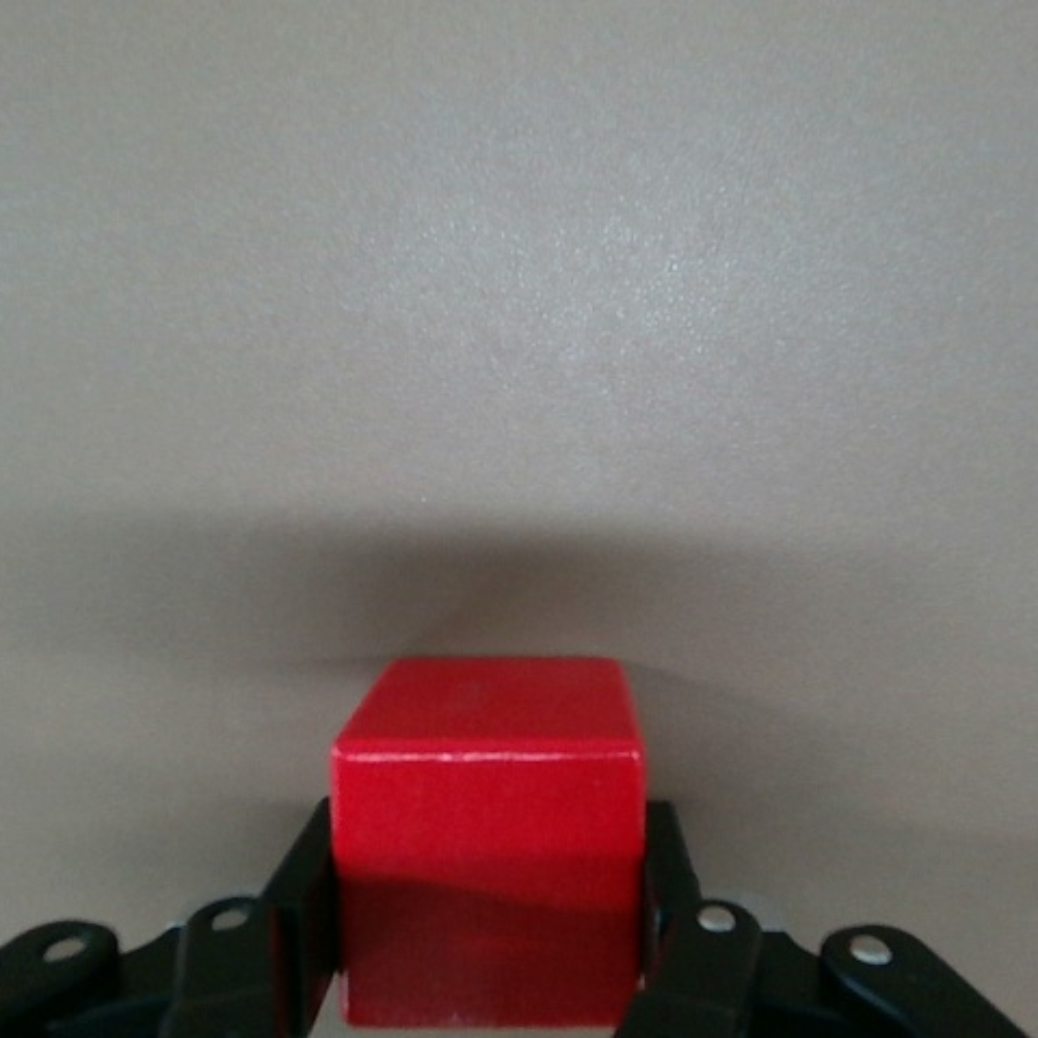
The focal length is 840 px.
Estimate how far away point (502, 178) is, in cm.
15.5
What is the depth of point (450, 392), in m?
0.160
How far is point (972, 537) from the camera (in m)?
0.164
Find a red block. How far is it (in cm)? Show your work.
Pixel: (489, 777)
Opposite edges: (334, 842), (643, 842)
Span in pixels = 643 - 334 = 309 px
Real span ≈ 4.8 cm
Distance = focal length * real span / span in pixels = 840 * 4.8 / 309 = 13.0 cm
